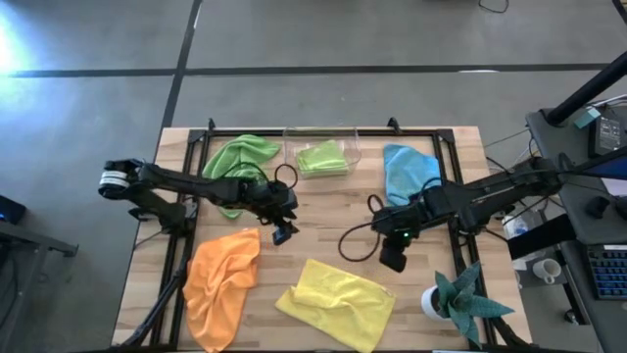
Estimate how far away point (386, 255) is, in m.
0.740
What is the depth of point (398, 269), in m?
0.741
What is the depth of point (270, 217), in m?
0.851
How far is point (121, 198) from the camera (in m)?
0.689
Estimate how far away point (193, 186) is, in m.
0.716
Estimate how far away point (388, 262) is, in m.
0.739
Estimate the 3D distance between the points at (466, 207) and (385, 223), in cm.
33.8
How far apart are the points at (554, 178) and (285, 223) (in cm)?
63.5
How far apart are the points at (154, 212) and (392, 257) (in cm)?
63.0
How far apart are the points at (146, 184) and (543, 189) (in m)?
0.845
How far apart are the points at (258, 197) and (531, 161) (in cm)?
62.0
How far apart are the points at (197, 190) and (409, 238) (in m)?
0.519
